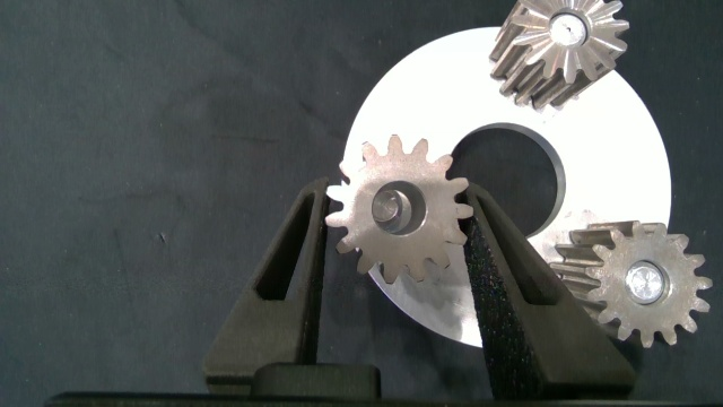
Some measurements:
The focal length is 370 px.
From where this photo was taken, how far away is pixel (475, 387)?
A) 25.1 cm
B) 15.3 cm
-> B)
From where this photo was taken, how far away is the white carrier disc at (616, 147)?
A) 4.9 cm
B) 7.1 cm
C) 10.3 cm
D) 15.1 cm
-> D)
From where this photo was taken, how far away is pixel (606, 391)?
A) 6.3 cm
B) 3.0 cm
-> A)
